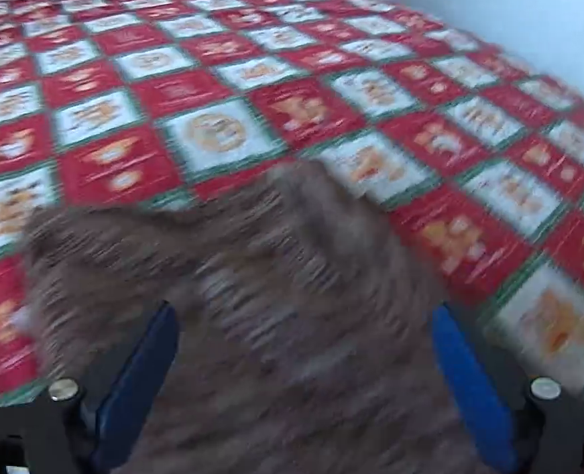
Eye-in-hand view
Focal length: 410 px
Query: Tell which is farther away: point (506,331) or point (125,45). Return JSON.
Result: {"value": "point (125,45)"}
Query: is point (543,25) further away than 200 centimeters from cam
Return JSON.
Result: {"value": false}
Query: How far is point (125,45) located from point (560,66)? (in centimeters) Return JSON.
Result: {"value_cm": 133.3}
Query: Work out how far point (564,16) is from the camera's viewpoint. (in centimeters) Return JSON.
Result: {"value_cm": 99.4}
